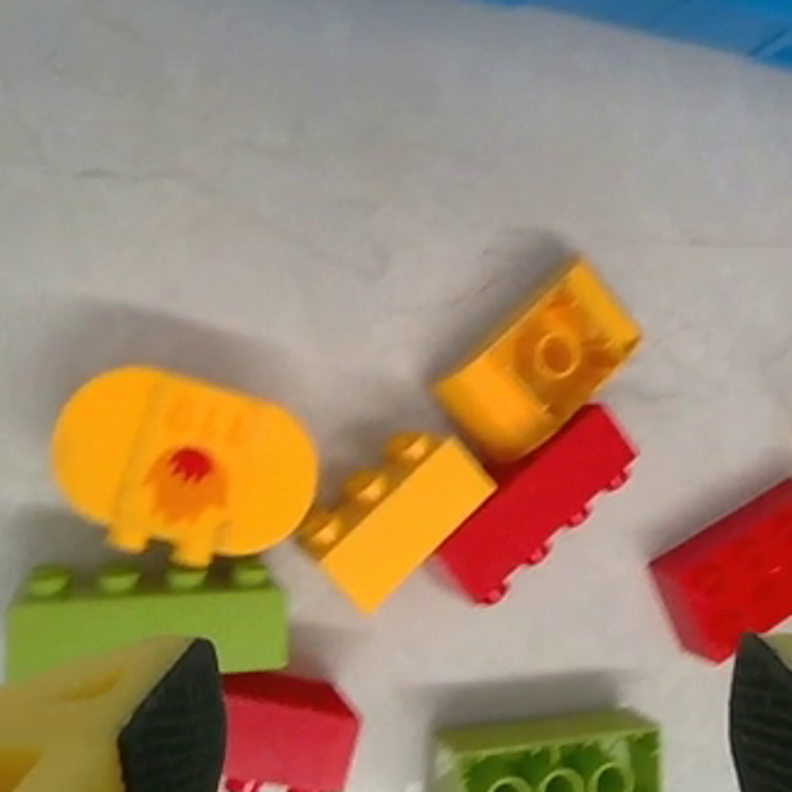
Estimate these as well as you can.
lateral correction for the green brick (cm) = right 2
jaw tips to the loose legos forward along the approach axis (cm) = 17
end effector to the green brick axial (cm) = 12
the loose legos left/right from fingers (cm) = right 9
